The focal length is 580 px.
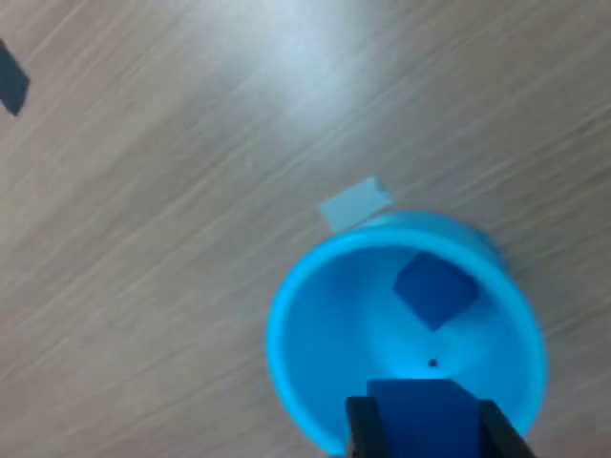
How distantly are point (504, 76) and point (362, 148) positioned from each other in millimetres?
67

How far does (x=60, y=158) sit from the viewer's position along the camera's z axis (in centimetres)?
32.0

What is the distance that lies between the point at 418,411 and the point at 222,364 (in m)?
0.18

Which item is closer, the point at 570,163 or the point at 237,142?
the point at 570,163

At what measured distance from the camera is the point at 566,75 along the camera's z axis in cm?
24.1

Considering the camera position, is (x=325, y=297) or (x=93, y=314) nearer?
(x=325, y=297)

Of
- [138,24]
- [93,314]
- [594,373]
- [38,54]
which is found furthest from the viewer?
[93,314]

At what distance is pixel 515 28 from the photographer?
242mm

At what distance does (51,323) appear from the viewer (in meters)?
0.35

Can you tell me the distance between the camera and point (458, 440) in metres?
0.14

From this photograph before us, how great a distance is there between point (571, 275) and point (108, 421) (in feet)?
0.89

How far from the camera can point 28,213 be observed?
13.20 inches

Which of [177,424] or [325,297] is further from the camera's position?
[177,424]

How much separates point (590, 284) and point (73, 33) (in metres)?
0.28

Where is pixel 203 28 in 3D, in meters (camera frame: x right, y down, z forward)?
(-0.048, -0.097, 0.280)

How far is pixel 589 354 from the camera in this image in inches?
10.43

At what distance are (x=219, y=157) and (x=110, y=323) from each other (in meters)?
0.12

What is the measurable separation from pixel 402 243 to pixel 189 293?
0.502 feet

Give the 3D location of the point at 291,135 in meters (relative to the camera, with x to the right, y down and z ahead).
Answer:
(-0.006, -0.046, 0.280)

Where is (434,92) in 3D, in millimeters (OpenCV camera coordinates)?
(57, -61, 257)

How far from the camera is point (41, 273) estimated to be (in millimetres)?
343

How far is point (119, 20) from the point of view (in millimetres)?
291

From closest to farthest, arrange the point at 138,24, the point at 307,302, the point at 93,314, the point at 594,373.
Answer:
1. the point at 307,302
2. the point at 594,373
3. the point at 138,24
4. the point at 93,314
